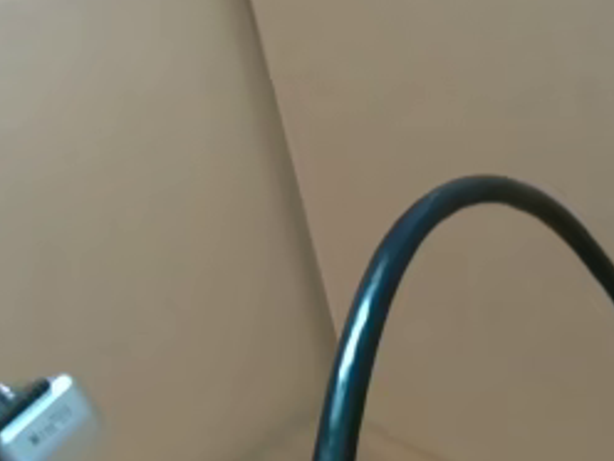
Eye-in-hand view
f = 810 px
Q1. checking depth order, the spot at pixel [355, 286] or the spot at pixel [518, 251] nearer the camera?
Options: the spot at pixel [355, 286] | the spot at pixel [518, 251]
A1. the spot at pixel [518, 251]

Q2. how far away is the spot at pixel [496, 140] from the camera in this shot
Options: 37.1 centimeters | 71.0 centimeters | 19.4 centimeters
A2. 71.0 centimeters

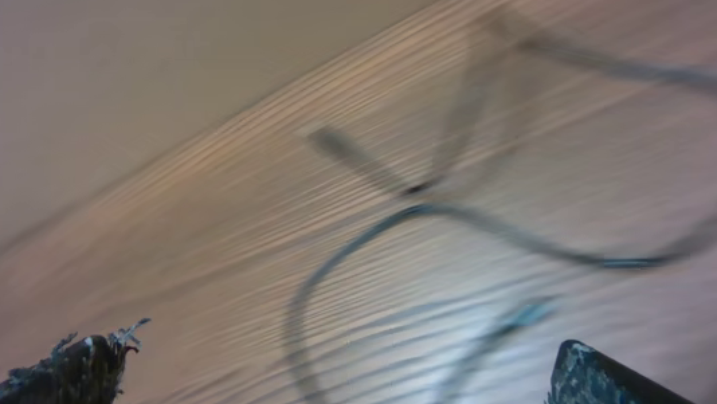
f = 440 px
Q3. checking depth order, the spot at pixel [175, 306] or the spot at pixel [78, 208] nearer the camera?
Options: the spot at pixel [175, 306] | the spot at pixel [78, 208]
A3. the spot at pixel [175, 306]

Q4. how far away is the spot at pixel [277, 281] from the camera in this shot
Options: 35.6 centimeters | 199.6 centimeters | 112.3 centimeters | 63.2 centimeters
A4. 35.6 centimeters

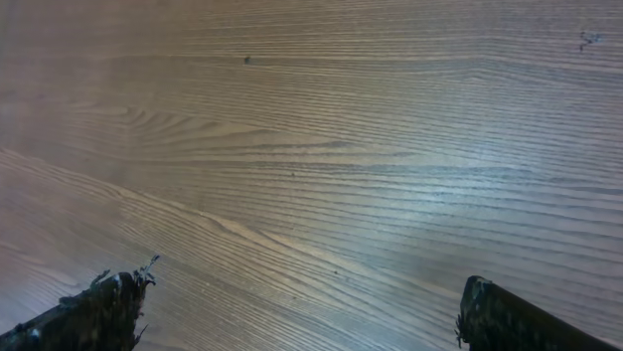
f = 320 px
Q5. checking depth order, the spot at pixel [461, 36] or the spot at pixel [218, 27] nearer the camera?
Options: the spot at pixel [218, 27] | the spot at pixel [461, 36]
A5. the spot at pixel [461, 36]

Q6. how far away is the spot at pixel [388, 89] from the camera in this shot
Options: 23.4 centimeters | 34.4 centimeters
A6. 34.4 centimeters

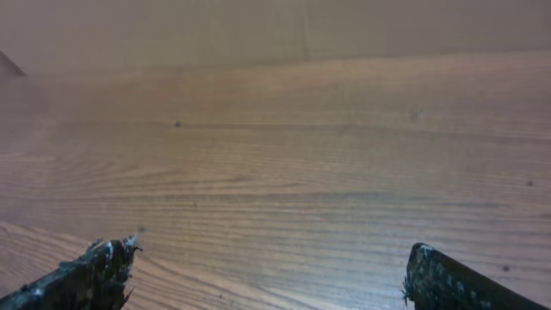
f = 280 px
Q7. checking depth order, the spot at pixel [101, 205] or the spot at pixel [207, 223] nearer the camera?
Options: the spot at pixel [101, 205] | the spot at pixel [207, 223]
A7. the spot at pixel [207, 223]

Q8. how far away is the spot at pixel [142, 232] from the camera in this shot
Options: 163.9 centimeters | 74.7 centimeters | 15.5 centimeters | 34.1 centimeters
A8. 34.1 centimeters

